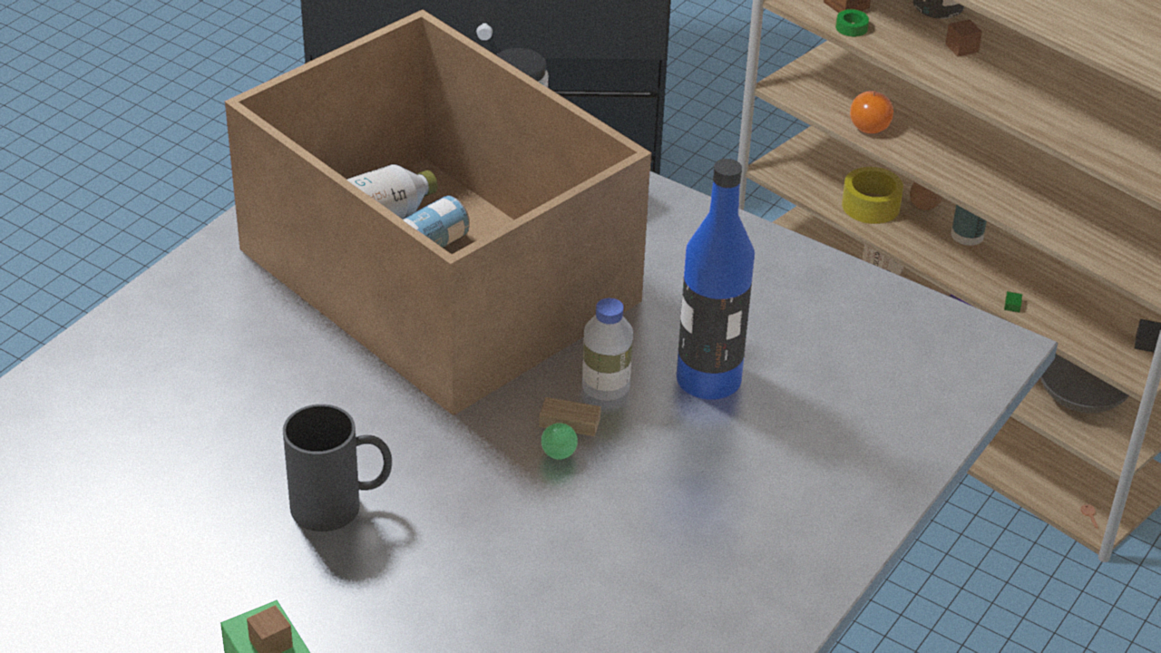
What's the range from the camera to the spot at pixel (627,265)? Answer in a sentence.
I'd say 244 cm.
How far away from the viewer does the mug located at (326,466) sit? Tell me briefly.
Approximately 214 cm.
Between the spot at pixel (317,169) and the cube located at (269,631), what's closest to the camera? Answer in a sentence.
I'd say the cube located at (269,631).
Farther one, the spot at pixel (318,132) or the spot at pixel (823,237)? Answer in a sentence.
The spot at pixel (823,237) is the more distant one.
